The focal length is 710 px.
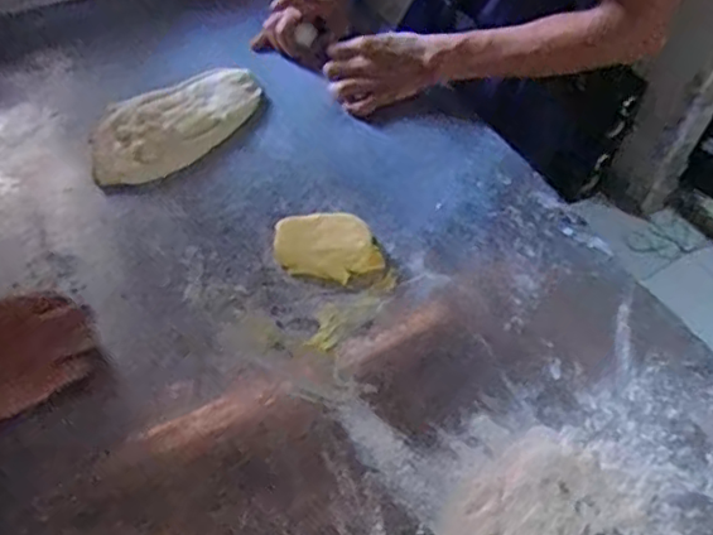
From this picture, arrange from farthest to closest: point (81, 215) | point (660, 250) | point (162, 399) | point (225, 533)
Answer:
point (660, 250), point (81, 215), point (162, 399), point (225, 533)

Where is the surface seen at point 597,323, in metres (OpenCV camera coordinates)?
(0.232, 0.054, 0.681)

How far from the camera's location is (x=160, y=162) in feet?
2.52

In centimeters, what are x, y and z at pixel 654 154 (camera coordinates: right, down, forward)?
(80.3, -30.3, 193.3)

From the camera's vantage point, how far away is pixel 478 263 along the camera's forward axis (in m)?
0.71

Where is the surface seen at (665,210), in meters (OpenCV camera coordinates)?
(0.899, -0.166, 2.076)

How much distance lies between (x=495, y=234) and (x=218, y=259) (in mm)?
283

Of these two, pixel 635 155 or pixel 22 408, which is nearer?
pixel 22 408

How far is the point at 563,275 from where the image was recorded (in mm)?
709

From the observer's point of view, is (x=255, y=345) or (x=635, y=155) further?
(x=635, y=155)

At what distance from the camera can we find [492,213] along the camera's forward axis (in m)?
0.76

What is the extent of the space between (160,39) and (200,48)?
0.225 feet

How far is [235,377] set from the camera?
618 mm

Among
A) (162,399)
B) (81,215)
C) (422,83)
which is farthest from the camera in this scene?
(422,83)

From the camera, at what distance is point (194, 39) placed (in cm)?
117.8

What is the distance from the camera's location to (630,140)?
6.277 ft

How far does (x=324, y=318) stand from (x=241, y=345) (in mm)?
81

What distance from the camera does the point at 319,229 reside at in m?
0.71

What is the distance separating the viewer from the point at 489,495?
567 millimetres

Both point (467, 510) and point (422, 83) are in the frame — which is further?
point (422, 83)

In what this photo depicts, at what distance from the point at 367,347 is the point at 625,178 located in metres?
1.55

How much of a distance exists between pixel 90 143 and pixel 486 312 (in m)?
0.47

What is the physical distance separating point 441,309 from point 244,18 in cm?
76.3
